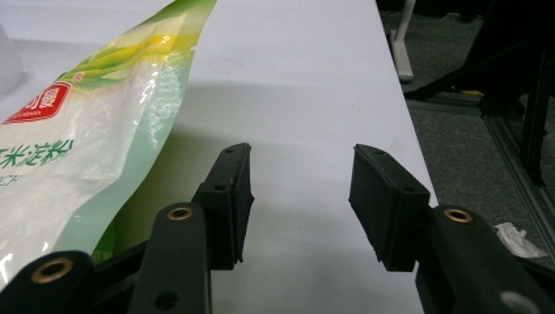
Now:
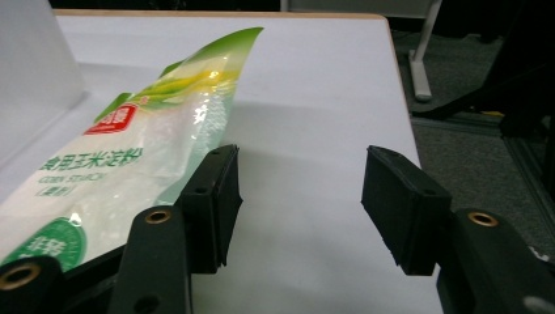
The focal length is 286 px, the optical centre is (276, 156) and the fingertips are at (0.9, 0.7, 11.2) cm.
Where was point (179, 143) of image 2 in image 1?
[119, 131]
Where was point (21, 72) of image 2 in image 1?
out of view
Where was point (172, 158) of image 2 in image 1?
[108, 153]
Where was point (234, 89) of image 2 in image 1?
[191, 58]
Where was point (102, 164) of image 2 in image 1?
[20, 162]
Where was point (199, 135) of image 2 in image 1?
[143, 120]
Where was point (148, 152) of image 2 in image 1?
[80, 145]
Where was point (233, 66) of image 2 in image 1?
[190, 28]
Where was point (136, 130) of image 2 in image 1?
[68, 116]
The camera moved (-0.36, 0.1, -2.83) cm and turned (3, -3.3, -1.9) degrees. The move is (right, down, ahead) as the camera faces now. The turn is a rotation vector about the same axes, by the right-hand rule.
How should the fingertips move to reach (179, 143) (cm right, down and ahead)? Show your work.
Match in image 1: (119, 131)
Lens distortion: small
Without the rotation = (119, 131) rotated by (-3, 3.3, 1.9) degrees = (141, 142)
Shift in x = 141 − 179 = -38 px
Pixels from centre = 141 − 276 = -135 px
Depth = (focal length × move right − pixels from centre × move ahead) / shift = (286 × (-0.36) − (-135) × (-2.83)) / (-38) = (-102.96 − 382.05) / (-38) = -485.01 / (-38) = 12.8 cm
Right of the camera = (x − centre x) × depth / focal length = (179 − 276) × 12.8 / 286 = -4.3 cm
Down from the camera = (y − centre y) × depth / focal length = (143 − 156) × 12.8 / 286 = -0.6 cm
From the fingertips = (right, down, depth) − fingertips = (-4.3, -0.6, 12.8) − (0.9, 0.7, 11.2) = (-5.2, -1.3, 1.6) cm
Between the fingers? no
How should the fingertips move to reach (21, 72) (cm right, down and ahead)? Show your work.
Match in image 1: out of view, so can't triangulate
Estimated depth ≈ 20.0 cm
Right of the camera ≈ -18.1 cm
Down from the camera ≈ -6.0 cm
From the fingertips = (right, down, depth) − fingertips = (-18.1, -6.0, 20.0) − (0.9, 0.7, 11.2) = (-19.0, -6.7, 8.8) cm
Between the fingers? no
